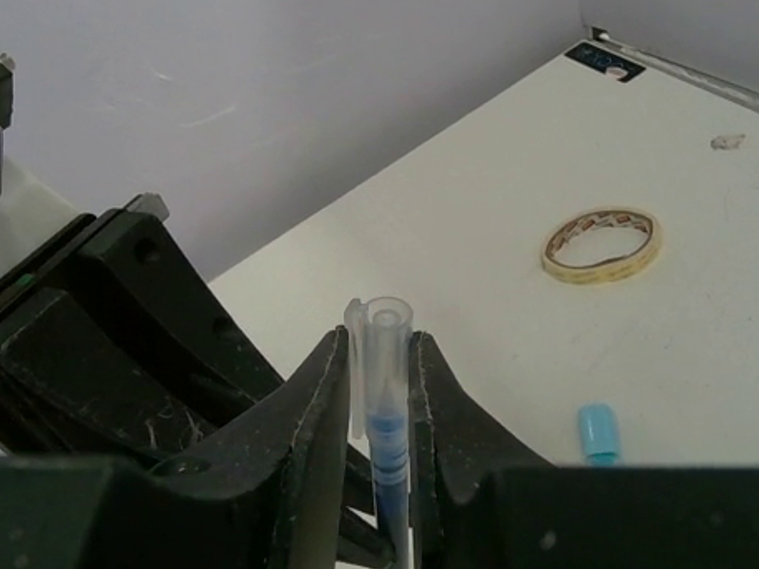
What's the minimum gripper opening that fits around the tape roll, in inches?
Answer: 4.0
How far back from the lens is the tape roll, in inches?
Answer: 22.0
